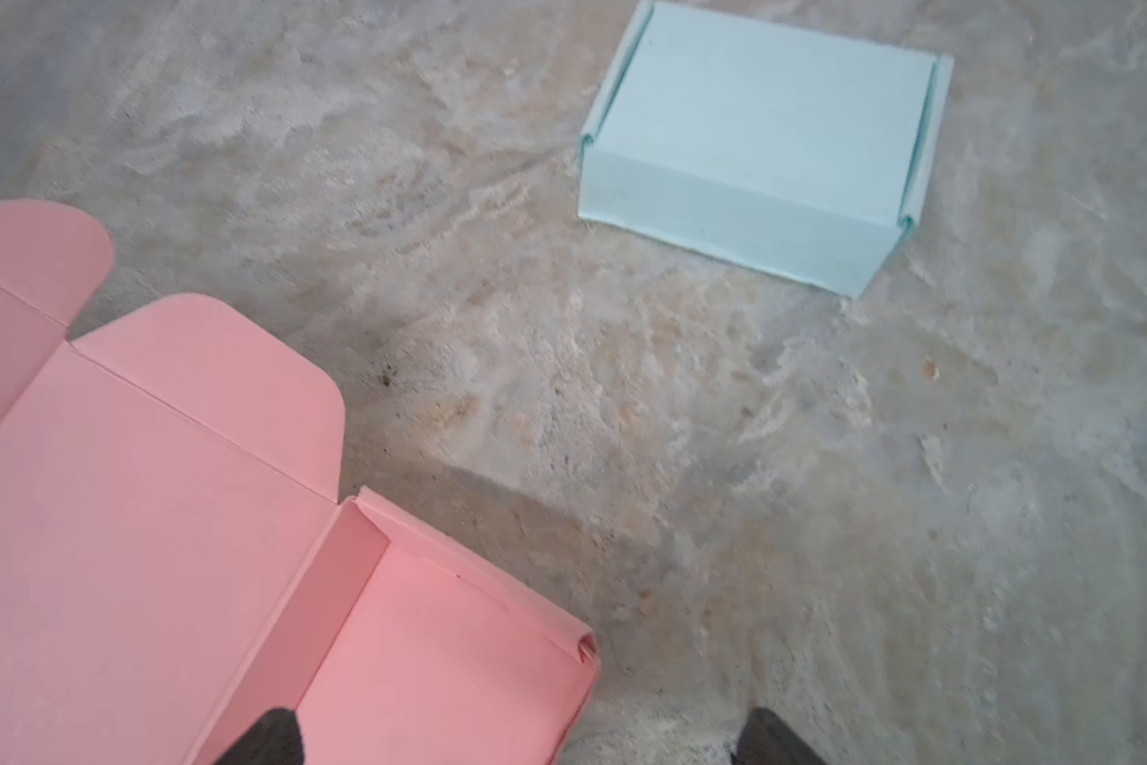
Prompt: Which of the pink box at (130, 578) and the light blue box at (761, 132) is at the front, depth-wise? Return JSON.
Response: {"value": "pink box"}

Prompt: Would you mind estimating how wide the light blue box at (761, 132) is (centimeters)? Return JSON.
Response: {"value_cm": 15.7}

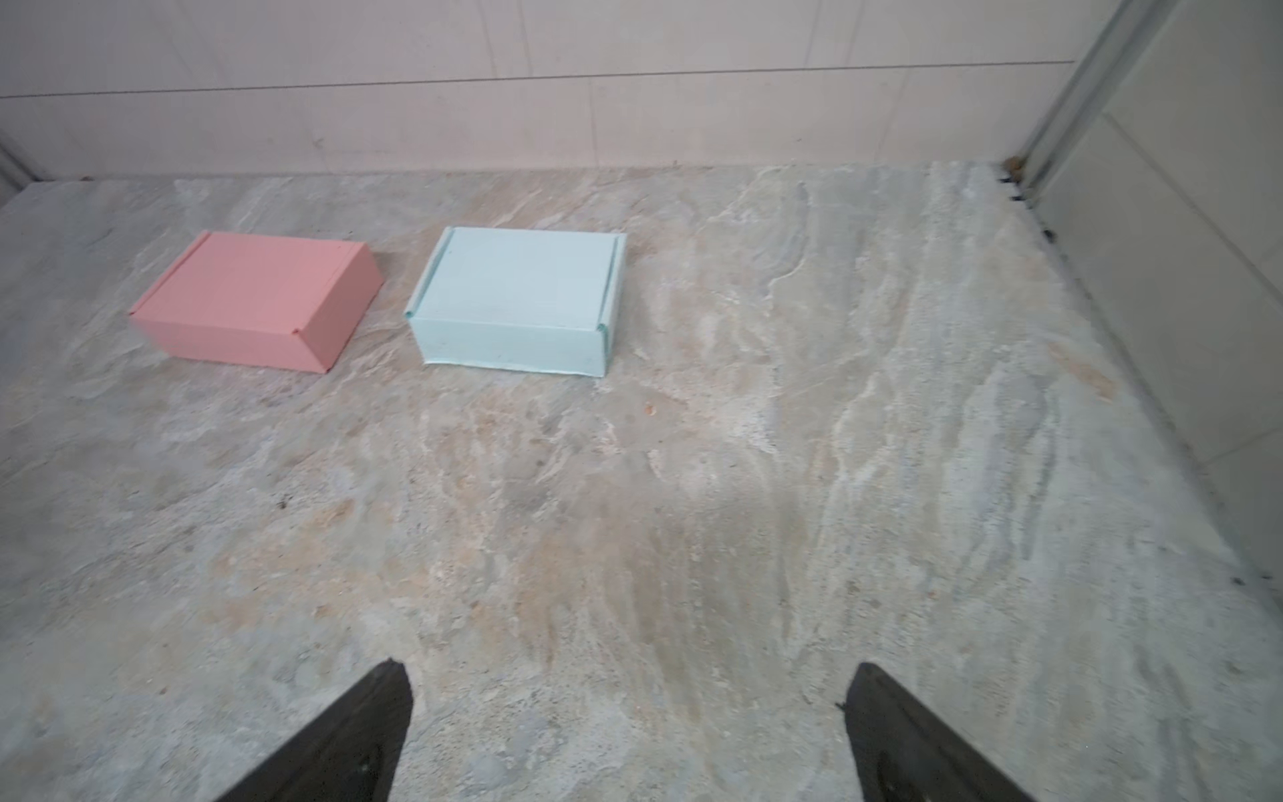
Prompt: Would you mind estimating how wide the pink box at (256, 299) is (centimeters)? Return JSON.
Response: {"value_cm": 11.7}

